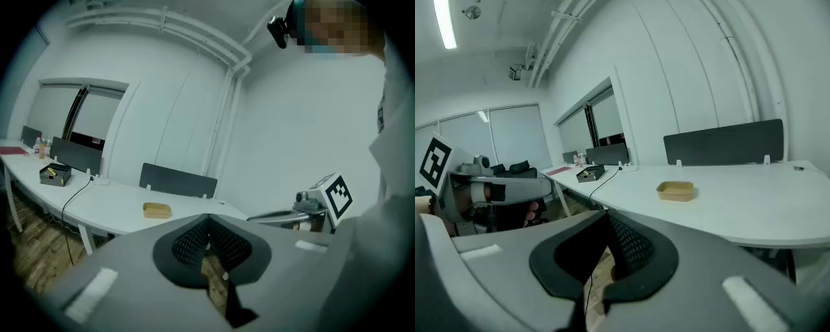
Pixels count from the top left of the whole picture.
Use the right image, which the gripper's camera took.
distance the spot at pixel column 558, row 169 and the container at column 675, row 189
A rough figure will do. 199cm.
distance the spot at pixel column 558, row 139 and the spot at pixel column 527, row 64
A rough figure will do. 190cm.
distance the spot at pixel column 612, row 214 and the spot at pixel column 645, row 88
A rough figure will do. 117cm.
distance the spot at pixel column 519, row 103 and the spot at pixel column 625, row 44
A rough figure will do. 260cm.
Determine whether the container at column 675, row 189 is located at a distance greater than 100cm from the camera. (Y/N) N.
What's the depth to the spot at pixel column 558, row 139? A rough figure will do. 269cm.
